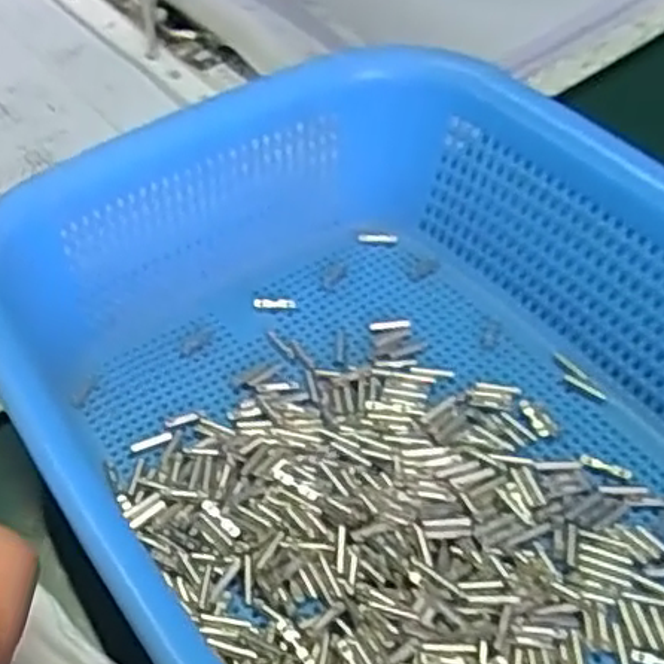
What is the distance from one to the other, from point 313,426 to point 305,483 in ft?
0.097

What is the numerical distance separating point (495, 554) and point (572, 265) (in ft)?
0.360

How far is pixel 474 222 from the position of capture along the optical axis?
362 millimetres

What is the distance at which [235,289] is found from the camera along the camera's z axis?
357 mm

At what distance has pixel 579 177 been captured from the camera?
319 mm

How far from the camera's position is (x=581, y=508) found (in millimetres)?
298

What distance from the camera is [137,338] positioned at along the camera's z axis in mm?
335

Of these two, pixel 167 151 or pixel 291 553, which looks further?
pixel 167 151

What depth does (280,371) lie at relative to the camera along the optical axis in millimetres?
331

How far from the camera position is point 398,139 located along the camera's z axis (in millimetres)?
363

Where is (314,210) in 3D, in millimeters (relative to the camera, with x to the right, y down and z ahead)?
(-9, -48, 371)

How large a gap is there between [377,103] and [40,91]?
174mm

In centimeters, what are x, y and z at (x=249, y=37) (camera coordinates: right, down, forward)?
(-4.3, -13.9, 44.4)

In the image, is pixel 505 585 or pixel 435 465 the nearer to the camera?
pixel 505 585

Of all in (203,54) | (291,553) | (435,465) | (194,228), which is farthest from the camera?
(203,54)

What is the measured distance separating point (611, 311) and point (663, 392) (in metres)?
0.032

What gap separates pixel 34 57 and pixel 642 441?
334mm

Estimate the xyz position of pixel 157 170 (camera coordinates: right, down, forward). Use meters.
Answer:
(-0.063, -0.057, 0.317)

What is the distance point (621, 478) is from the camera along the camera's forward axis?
30.6cm

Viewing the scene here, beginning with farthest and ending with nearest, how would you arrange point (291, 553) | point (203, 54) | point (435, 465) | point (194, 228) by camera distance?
point (203, 54) > point (194, 228) > point (435, 465) > point (291, 553)

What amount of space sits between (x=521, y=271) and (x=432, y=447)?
0.082 m

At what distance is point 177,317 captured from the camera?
1.127 ft

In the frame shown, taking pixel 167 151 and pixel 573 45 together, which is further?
pixel 573 45
